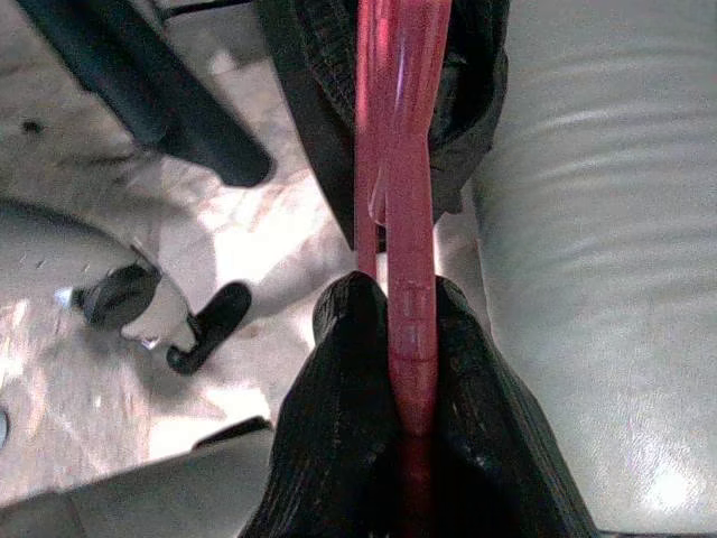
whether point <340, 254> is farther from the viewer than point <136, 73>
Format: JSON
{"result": true}

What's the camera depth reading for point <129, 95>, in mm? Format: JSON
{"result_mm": 540}

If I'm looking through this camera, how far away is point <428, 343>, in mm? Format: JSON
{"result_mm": 64}

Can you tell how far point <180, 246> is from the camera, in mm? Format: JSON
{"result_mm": 828}

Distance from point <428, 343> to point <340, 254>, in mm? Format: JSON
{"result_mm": 715}

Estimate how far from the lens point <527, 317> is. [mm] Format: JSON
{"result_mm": 334}

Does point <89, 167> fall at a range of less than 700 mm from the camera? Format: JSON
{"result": false}

